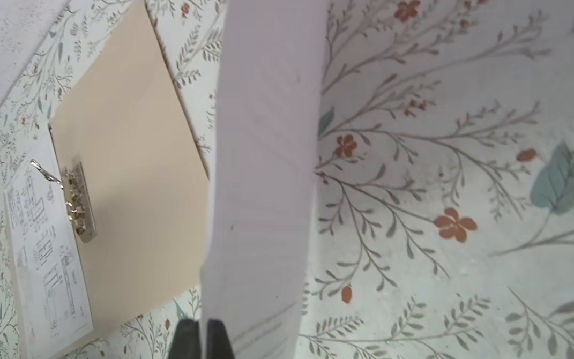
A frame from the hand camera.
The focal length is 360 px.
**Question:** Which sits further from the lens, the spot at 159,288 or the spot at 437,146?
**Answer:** spot at 159,288

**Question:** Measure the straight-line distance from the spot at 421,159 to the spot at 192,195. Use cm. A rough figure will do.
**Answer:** 20

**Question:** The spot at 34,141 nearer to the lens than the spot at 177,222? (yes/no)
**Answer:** No

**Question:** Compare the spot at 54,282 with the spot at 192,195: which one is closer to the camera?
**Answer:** spot at 192,195

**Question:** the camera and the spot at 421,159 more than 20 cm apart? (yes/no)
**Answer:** Yes

